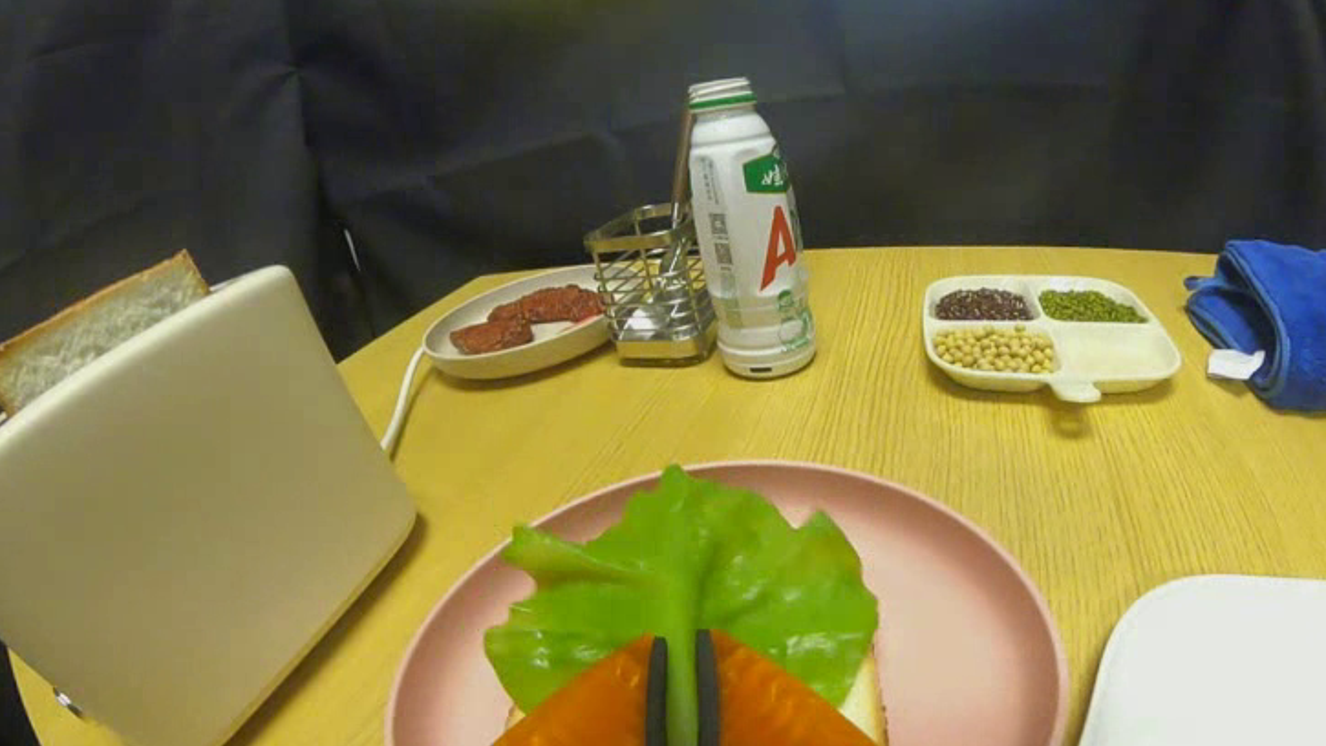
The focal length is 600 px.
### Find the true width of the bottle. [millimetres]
60mm.

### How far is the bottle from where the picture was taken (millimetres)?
323mm.

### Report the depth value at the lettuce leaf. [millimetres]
176mm.

